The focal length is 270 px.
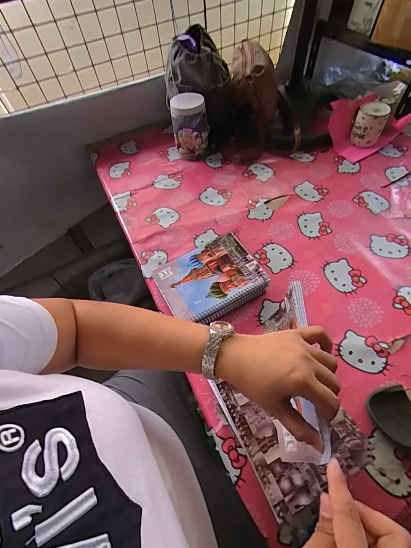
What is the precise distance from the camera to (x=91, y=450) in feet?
0.675

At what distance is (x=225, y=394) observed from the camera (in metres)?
0.417

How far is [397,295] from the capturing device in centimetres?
55.0

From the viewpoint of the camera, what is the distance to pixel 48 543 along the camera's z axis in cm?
16.0

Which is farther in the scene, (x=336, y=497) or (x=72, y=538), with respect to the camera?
(x=336, y=497)

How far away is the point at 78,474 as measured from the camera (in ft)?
0.623

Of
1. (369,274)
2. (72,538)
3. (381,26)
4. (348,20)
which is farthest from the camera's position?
(348,20)

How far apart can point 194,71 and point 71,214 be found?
0.633 metres

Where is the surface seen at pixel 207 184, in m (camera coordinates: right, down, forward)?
(0.005, -0.260, 0.784)

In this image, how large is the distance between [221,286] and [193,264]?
7.9cm

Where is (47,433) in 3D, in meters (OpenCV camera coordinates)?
(-0.112, 0.113, 0.192)

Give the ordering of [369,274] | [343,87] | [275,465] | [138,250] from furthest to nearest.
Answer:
[343,87] > [138,250] > [369,274] > [275,465]

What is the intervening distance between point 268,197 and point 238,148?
0.214 meters

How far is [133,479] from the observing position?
0.703ft

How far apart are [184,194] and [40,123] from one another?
0.509 m

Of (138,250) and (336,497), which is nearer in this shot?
(336,497)

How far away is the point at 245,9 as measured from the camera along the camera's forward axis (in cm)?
90.1

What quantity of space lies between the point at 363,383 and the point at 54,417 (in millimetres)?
478

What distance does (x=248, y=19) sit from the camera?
3.019 ft

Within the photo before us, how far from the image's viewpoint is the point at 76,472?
18.9cm

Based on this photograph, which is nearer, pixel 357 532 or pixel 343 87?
pixel 357 532

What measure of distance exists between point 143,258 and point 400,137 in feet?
2.760

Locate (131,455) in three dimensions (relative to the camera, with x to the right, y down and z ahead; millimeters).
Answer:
(-62, 152, 227)
